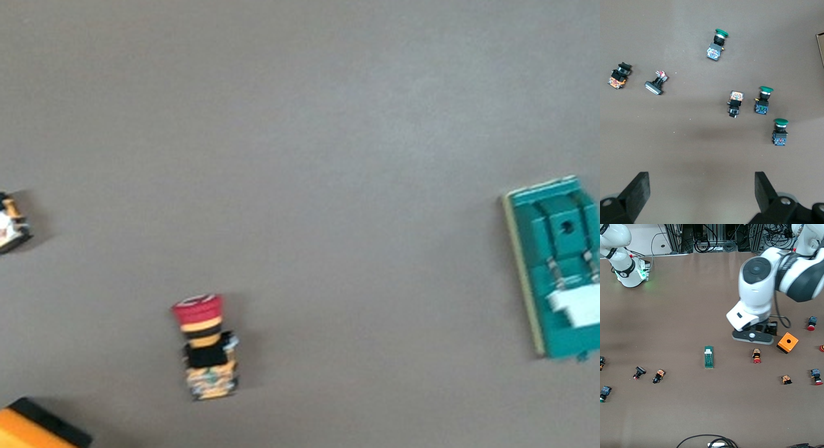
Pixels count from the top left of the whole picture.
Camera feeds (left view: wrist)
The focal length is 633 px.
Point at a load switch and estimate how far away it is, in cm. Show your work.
Location: (562, 268)
Edges: (546, 182), (584, 358)
Apparent size = √((584 − 546)² + (358 − 182)²) = 180 px
Actual size ≈ 12.3 cm
Distance = focal length × actual size ÷ apparent size = 633 × 12.3 ÷ 180 = 43.3 cm
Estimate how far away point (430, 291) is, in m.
0.464
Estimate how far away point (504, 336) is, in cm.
46.1
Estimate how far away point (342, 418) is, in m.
0.487
